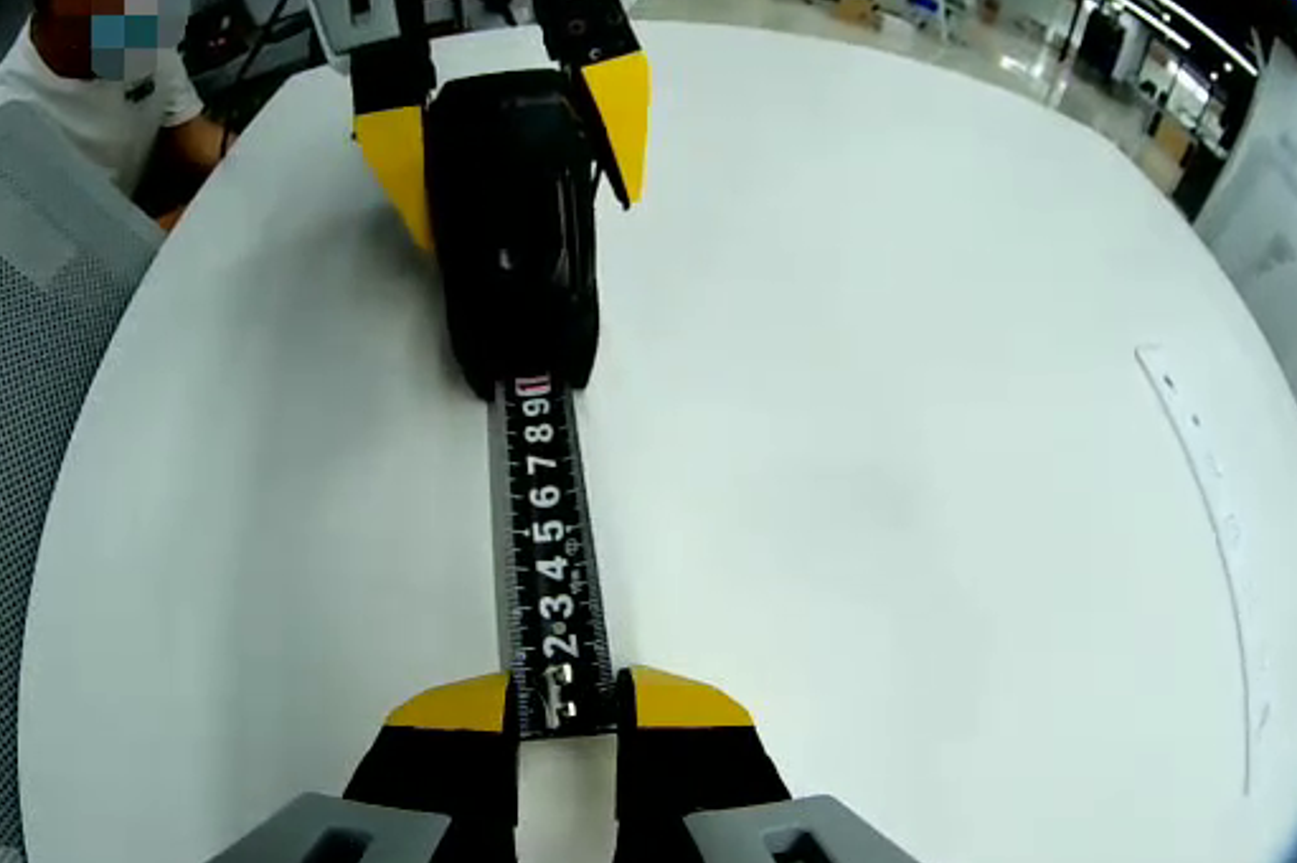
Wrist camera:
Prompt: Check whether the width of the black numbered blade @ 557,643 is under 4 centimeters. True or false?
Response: true

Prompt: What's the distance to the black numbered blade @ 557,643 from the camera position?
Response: Around 11.9 centimeters.

